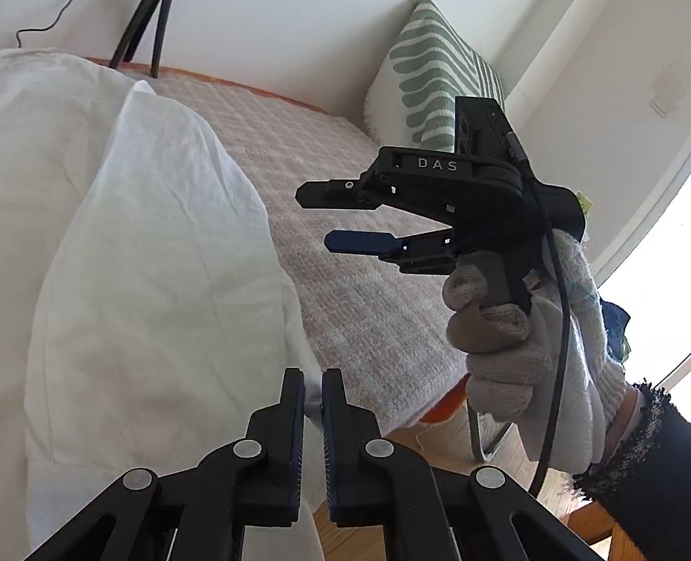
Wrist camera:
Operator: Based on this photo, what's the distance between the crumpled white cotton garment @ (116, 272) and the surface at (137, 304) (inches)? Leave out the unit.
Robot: 0.9
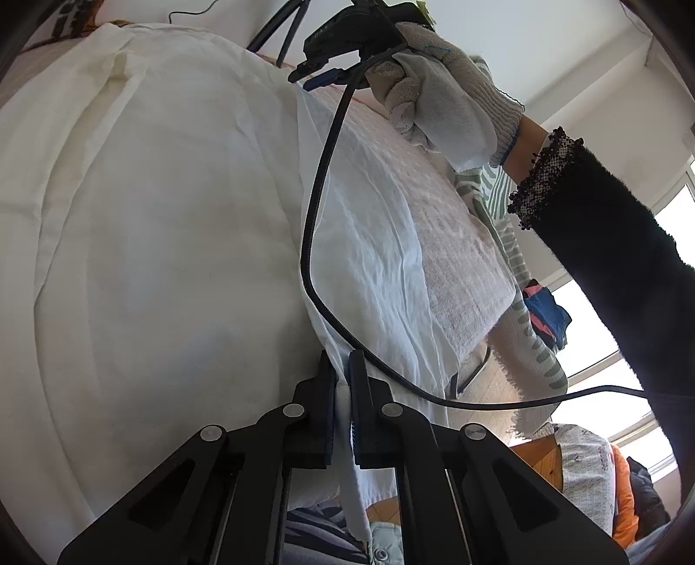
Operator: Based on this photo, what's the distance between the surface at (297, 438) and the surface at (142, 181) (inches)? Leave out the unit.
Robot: 5.2
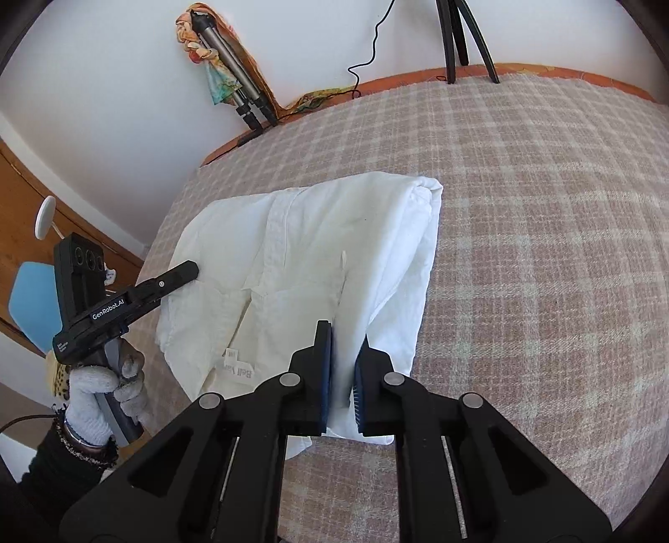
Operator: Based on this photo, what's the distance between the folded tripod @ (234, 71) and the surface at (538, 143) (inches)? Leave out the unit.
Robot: 19.2
